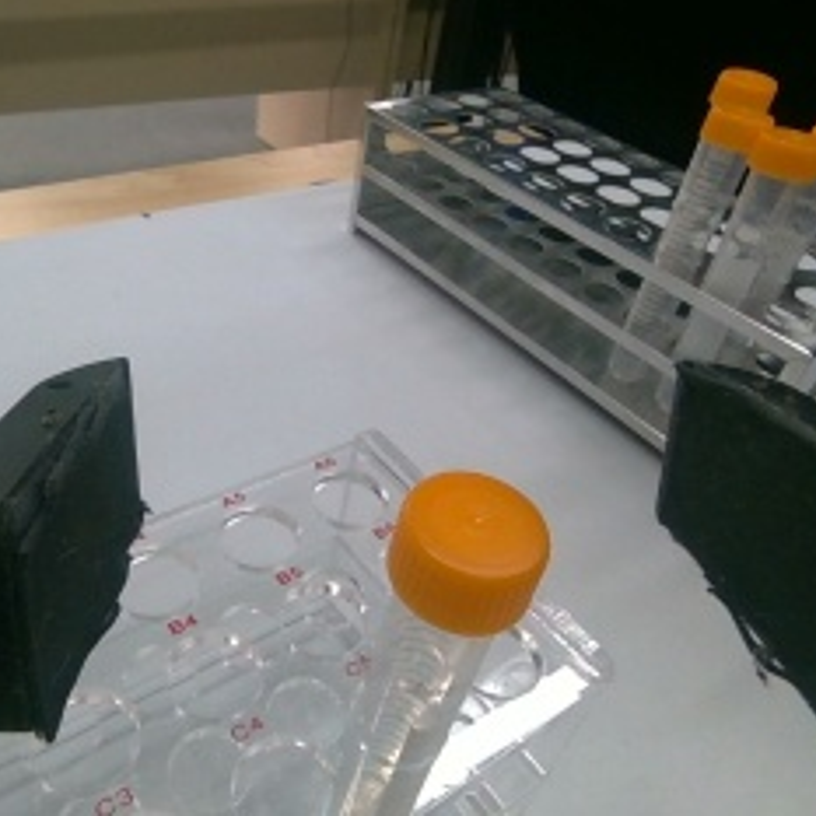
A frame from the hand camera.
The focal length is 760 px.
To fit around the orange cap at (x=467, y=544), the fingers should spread 1.9 cm.
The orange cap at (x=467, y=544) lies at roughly 10.0 cm from the camera.
